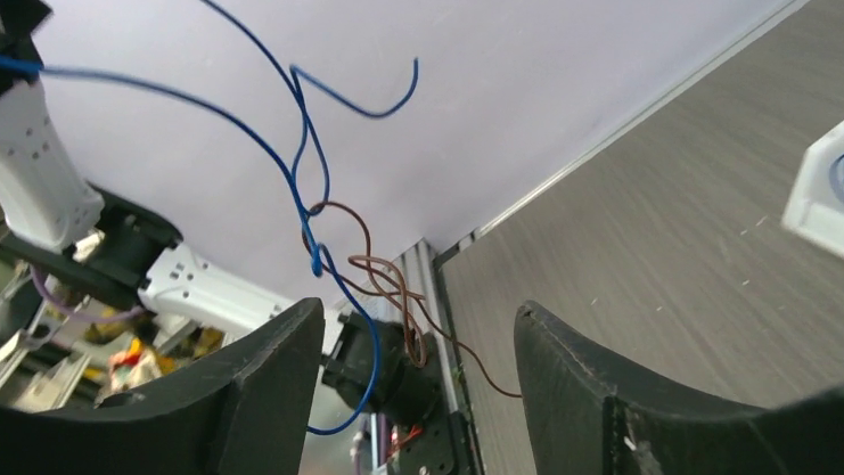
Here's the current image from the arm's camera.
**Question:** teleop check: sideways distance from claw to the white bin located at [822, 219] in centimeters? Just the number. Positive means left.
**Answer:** -29.8

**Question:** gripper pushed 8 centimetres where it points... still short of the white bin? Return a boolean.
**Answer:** True

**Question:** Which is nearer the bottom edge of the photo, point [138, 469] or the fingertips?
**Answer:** Point [138, 469]

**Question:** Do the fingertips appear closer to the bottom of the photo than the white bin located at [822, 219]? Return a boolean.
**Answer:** True

